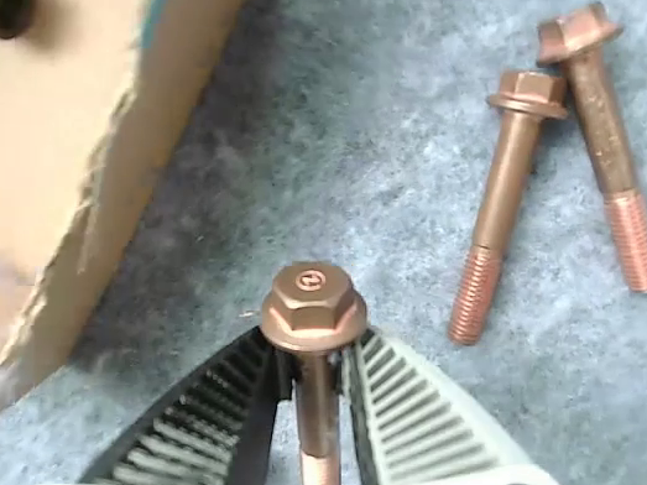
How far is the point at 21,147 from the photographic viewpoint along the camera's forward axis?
16.2 cm

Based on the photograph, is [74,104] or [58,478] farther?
[58,478]

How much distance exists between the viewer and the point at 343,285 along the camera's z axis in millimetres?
114

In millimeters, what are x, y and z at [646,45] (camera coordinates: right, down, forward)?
(81, -49, 140)

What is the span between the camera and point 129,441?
9.0 cm

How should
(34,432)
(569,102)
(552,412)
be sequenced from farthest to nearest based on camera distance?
(34,432) > (552,412) > (569,102)

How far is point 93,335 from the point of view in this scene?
0.176 metres

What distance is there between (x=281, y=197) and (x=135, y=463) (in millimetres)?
89

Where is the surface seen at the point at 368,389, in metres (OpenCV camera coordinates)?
(0.008, 0.027, 0.104)

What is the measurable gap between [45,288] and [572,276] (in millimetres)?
134

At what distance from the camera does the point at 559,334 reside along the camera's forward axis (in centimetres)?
16.0

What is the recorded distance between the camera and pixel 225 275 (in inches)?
6.58

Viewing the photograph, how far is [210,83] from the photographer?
0.504ft

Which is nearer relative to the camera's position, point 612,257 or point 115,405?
point 612,257

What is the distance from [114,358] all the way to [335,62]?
0.113 meters

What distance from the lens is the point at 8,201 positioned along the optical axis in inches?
6.55

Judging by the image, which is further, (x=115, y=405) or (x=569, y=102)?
(x=115, y=405)

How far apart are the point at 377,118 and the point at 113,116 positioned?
0.070 m

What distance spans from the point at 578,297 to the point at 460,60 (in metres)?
0.074

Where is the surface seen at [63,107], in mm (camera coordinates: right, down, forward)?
(-72, -38, 158)

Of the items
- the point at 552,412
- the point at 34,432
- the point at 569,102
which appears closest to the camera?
the point at 569,102

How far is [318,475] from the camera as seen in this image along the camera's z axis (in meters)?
0.137
